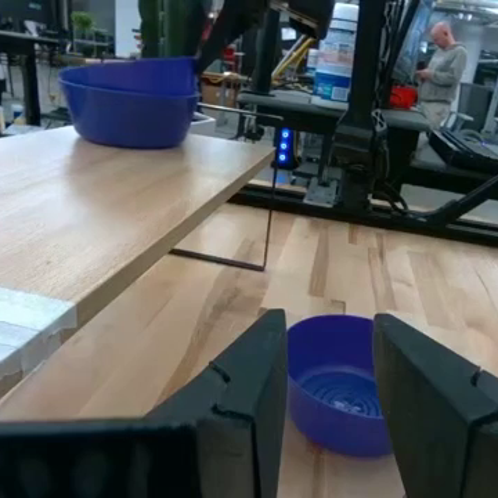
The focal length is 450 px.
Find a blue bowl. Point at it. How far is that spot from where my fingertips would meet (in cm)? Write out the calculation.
Where the fingertips would meet: pixel (335, 332), depth ≈ 11.0 cm
Blue bowl: pixel (157, 76), depth ≈ 39.1 cm
Forward = object depth − fingertip depth = 39.1 − 11.0 = 28.1 cm
Right of the fingertips ≈ -13.0 cm
Down from the fingertips ≈ -17.4 cm
Straight-line distance = √(forward² + right² + down²) = √(28.1² + (-13.0)² + (-17.4)²) = 35.5 cm
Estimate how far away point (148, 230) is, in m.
0.233
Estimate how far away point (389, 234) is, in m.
0.736
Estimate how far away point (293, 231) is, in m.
0.682
